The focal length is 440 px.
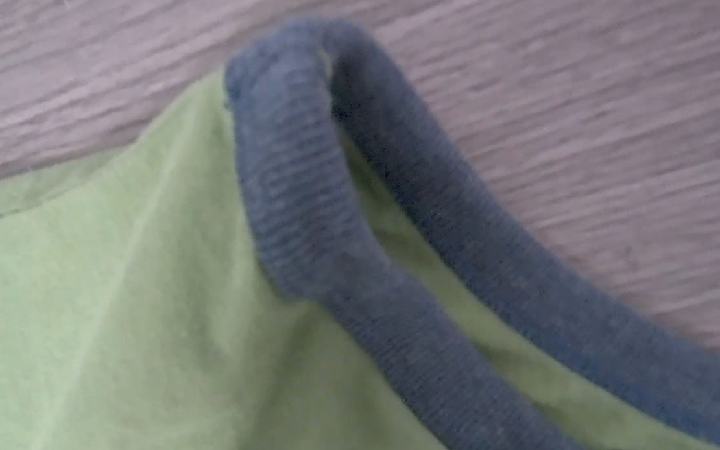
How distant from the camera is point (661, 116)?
79mm

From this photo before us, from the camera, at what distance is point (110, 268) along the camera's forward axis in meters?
0.093

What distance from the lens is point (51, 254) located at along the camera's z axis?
9.7cm

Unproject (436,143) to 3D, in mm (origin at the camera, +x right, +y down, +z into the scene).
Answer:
(14, -13, 81)

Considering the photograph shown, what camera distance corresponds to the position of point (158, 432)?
0.285 feet

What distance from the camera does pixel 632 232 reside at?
0.261 ft

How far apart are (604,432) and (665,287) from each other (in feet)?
0.090

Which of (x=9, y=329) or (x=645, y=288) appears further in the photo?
(x=9, y=329)

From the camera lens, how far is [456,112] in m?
0.085

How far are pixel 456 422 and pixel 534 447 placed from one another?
15 millimetres

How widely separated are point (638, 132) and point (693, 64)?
13 mm

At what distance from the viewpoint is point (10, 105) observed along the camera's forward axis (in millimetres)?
104

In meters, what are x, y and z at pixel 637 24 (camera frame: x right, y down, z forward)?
(0.047, -0.031, 0.079)

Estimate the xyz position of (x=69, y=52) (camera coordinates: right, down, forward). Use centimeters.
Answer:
(-6.4, -3.5, 10.1)

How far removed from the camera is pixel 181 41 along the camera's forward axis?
0.314 ft

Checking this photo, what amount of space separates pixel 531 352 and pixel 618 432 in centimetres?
2.2

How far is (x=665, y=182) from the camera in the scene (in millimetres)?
78

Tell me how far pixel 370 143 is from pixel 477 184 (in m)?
0.021

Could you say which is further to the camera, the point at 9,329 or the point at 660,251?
the point at 9,329

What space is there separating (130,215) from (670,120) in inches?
4.08
